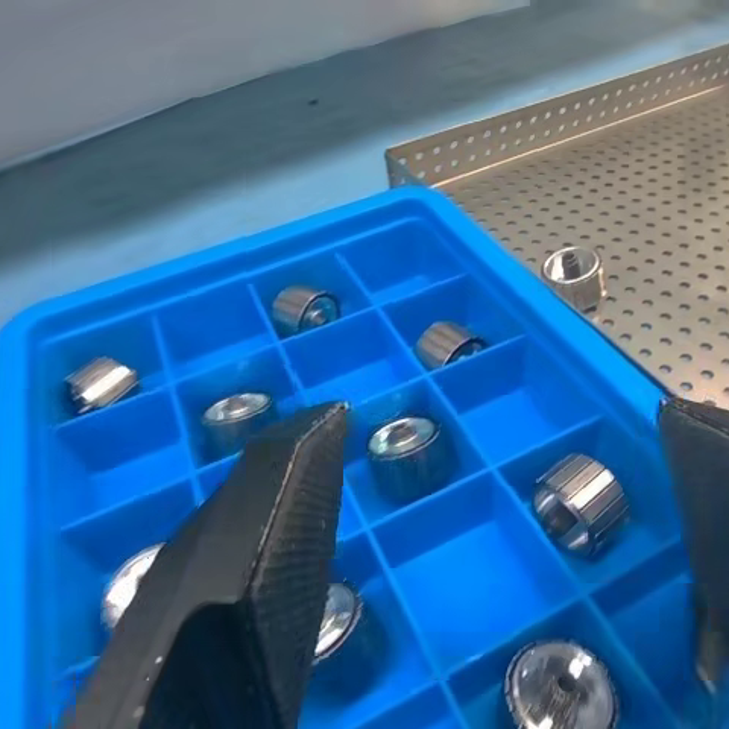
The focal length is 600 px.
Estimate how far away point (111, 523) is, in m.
0.218
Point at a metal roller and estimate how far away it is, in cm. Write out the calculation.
Location: (580, 501)
Edge pixels: (548, 472), (610, 534)
Size in the image = sqrt((610 - 548)**2 + (534 - 472)**2) = 88 px
Physical size ~ 3.1 cm
Depth = focal length * physical size / size in the image = 600 * 3.1 / 88 = 21.1 cm
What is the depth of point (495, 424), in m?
0.271
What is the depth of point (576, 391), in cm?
24.4
